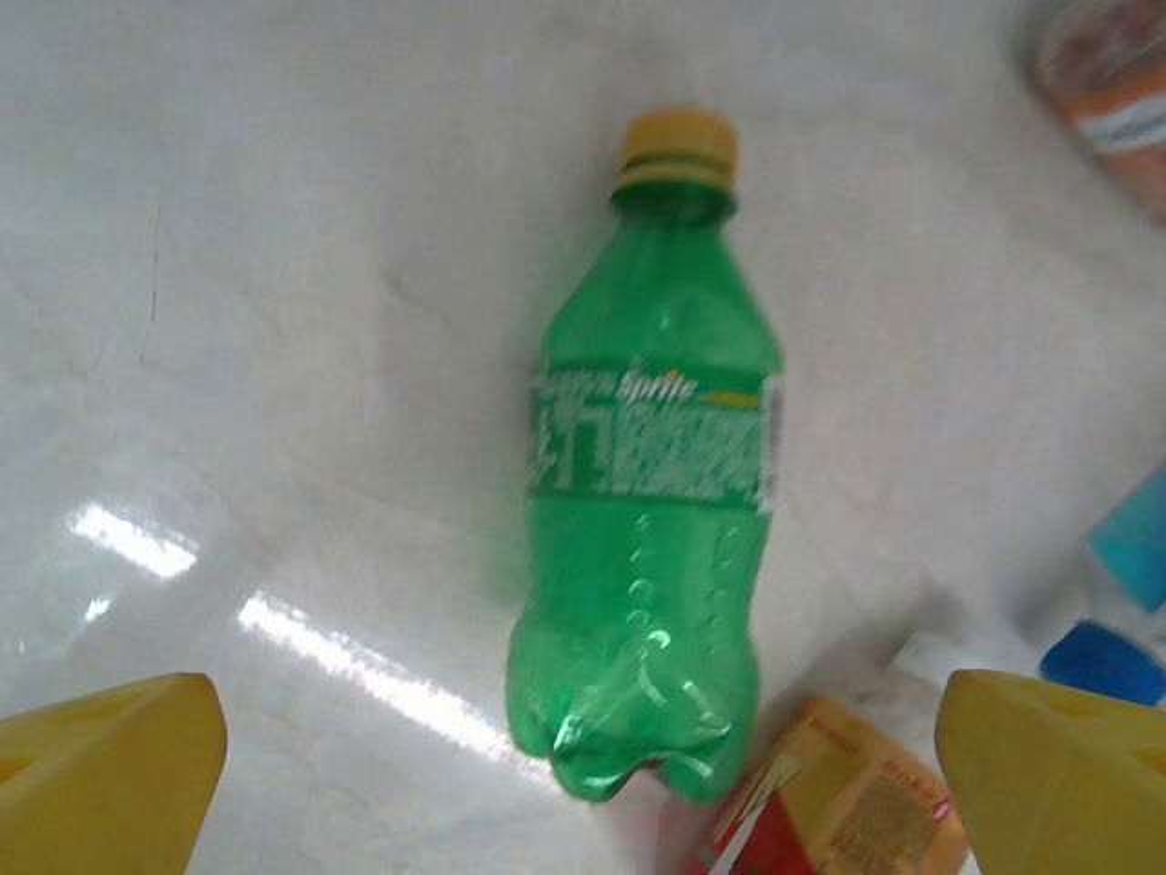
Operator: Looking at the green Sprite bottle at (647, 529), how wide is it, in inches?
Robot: 2.2
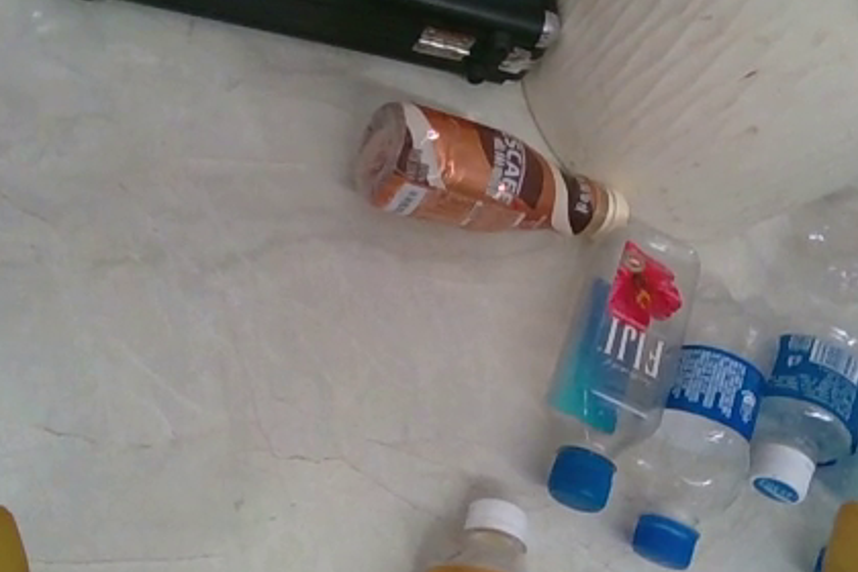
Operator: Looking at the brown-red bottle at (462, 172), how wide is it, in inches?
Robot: 2.1
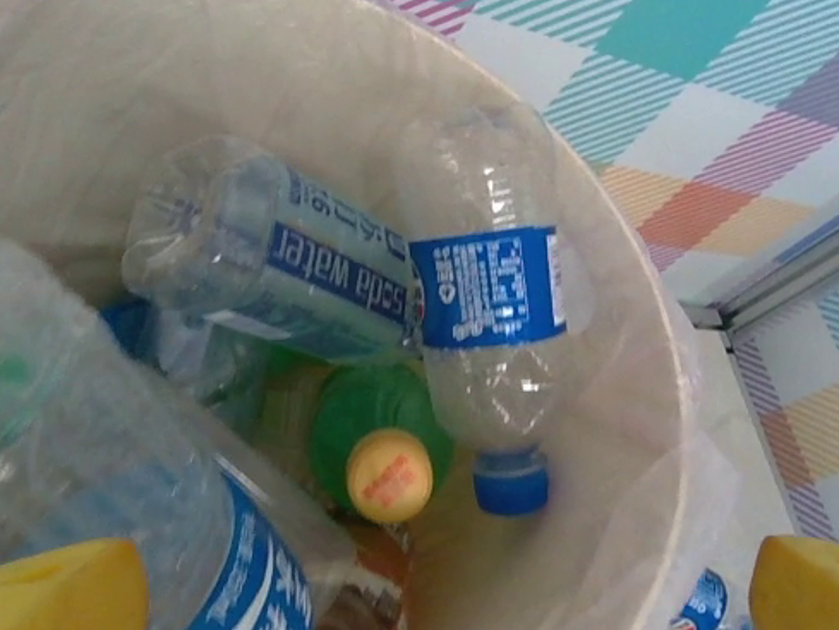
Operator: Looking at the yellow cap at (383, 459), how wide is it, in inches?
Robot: 1.2
